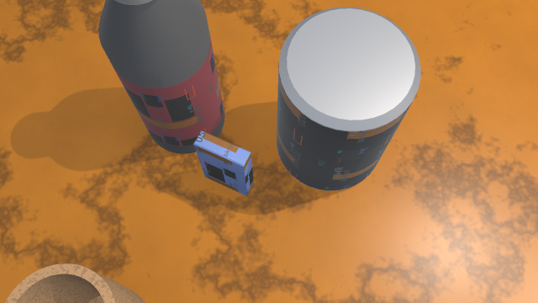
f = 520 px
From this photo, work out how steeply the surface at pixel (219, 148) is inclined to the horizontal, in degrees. 1 deg.
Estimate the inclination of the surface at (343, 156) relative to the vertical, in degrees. 0 deg.
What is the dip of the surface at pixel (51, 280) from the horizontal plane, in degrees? 89 deg.
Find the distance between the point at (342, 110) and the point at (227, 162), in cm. 8 centimetres.
